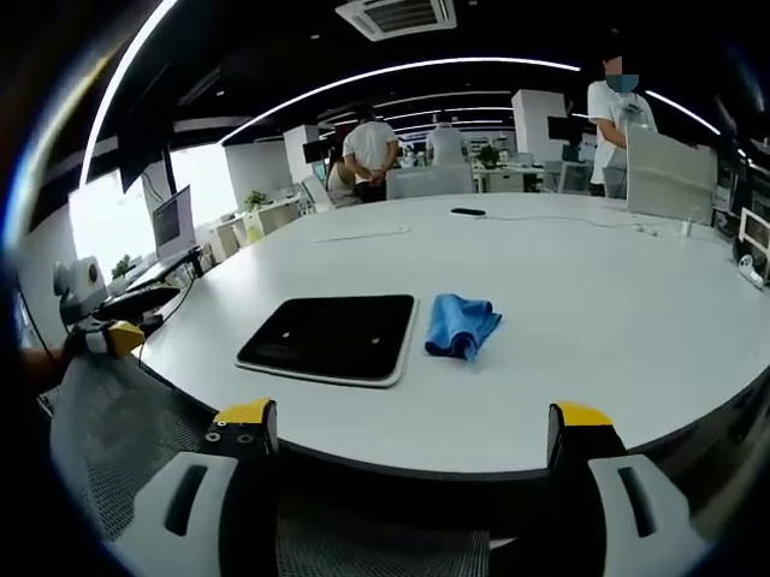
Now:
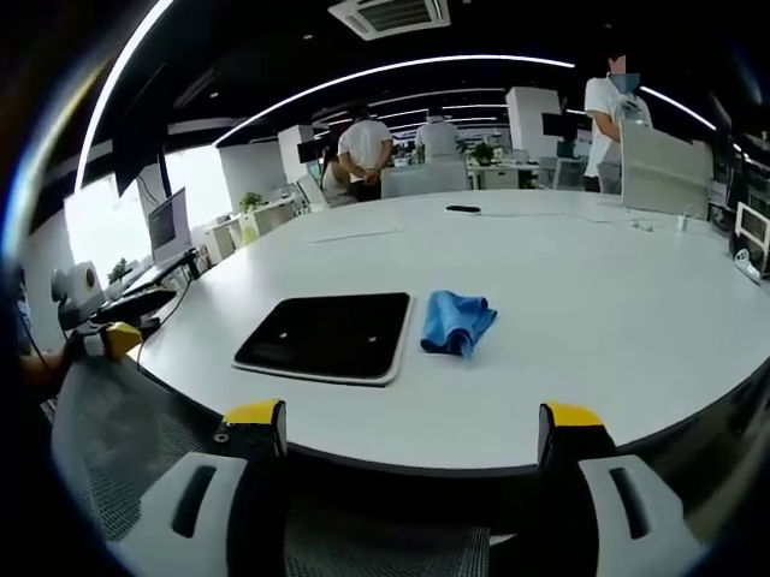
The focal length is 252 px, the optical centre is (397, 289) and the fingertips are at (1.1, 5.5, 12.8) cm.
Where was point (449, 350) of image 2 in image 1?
[453, 353]
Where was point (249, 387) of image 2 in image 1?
[251, 387]
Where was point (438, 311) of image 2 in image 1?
[443, 314]
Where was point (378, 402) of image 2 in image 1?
[382, 403]
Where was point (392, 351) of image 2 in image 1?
[396, 353]
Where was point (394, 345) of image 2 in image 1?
[397, 347]
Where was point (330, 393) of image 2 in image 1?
[333, 394]
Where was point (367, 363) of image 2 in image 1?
[370, 365]
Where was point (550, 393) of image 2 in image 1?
[557, 396]
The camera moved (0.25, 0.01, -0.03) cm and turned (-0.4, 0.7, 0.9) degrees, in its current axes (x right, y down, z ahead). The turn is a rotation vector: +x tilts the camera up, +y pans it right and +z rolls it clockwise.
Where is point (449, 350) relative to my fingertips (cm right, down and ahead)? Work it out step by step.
Same point in image 1: (453, 353)
Lens distortion: small
Corrected for the turn = (453, 353) rotated by (0.4, -0.7, -0.9) degrees = (451, 350)
Shift in x = 451 - 449 = 2 px, too small to triangulate
Depth by eye: about 24.9 cm
Right of the camera: about 5.3 cm
Down from the camera: about 6.2 cm
Offset = (right, down, depth) - fingertips = (5.3, 6.2, 24.9) - (1.1, 5.5, 12.8) = (4.2, 0.7, 12.1) cm
If I closed now, would that point be between the fingertips? no
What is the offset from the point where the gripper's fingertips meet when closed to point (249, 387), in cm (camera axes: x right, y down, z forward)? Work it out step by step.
Same point in image 1: (251, 387)
Lens distortion: too large to triangulate
Depth by eye: about 24.3 cm
Right of the camera: about -17.4 cm
Down from the camera: about 11.6 cm
Offset = (right, down, depth) - fingertips = (-17.4, 11.6, 24.3) - (1.1, 5.5, 12.8) = (-18.5, 6.1, 11.5) cm
If I closed now, would that point be between the fingertips? no
